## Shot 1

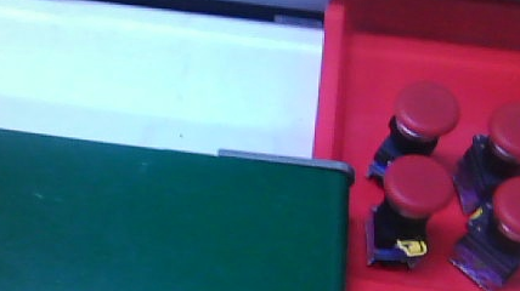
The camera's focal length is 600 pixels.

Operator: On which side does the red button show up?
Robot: right
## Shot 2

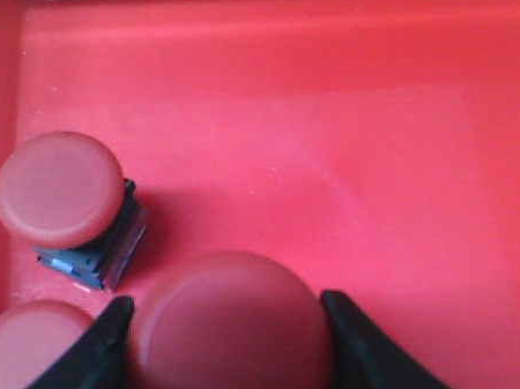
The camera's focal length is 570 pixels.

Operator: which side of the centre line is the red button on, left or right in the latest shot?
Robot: left
